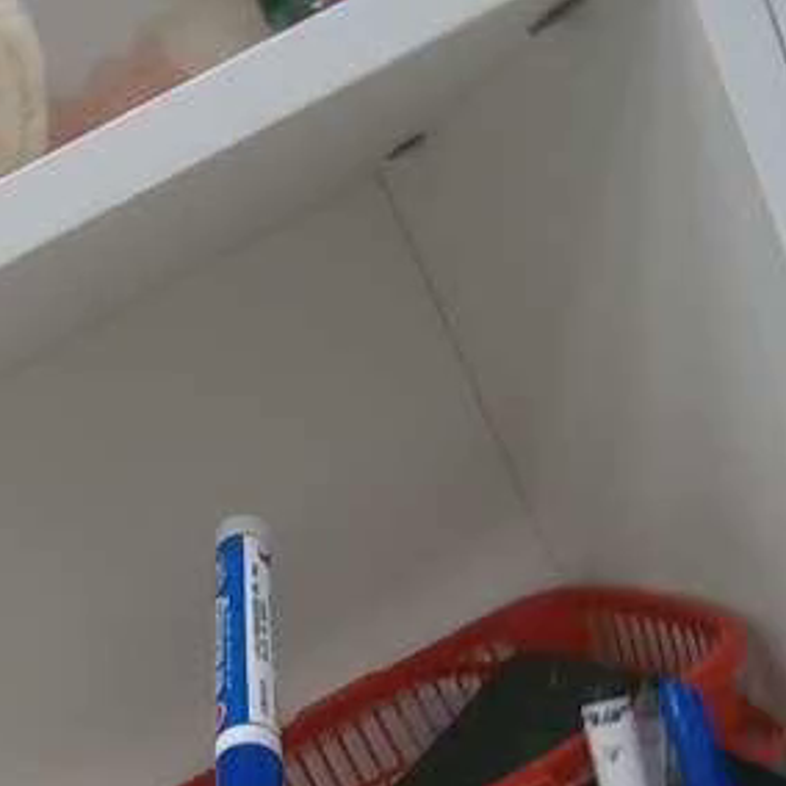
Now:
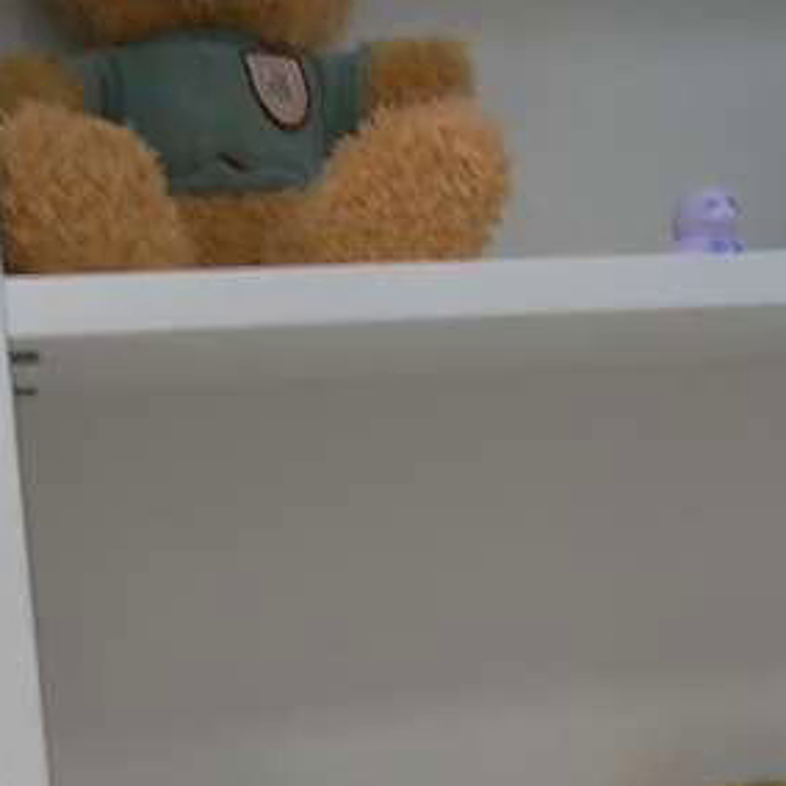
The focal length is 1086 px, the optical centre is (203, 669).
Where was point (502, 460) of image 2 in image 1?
out of view
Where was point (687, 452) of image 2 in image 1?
out of view
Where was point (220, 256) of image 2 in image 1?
out of view
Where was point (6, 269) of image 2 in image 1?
out of view
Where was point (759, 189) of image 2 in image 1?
out of view
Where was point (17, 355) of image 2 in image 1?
out of view
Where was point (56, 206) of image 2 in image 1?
out of view
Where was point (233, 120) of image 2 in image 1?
out of view
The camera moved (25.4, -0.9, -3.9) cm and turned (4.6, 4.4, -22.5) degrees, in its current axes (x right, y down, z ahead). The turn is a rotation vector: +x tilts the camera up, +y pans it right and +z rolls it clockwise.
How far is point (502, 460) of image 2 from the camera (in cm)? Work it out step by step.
Match in image 1: out of view, so can't triangulate
Depth by eye ≈ 61.8 cm
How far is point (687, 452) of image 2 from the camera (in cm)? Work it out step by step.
Match in image 1: out of view, so can't triangulate
Depth by eye ≈ 63.5 cm
